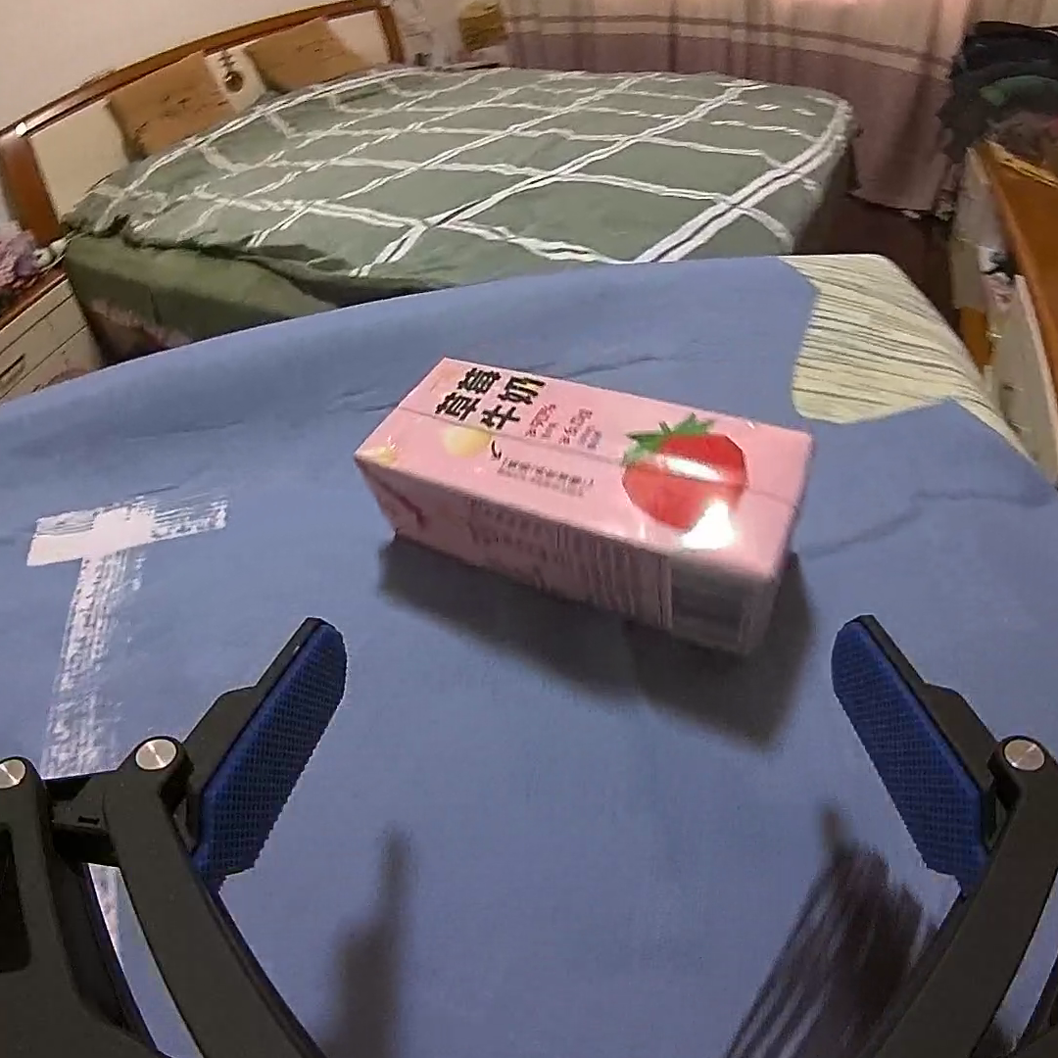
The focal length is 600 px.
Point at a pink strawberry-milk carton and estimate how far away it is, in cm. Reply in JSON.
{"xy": [588, 504], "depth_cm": 14.5}
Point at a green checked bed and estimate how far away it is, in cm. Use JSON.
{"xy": [470, 180], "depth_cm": 100.4}
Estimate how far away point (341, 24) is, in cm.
204.8
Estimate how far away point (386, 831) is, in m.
0.125
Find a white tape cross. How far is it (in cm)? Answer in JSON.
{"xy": [98, 553], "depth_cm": 19.0}
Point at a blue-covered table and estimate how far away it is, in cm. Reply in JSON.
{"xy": [490, 846], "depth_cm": 12.3}
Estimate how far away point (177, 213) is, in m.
1.151
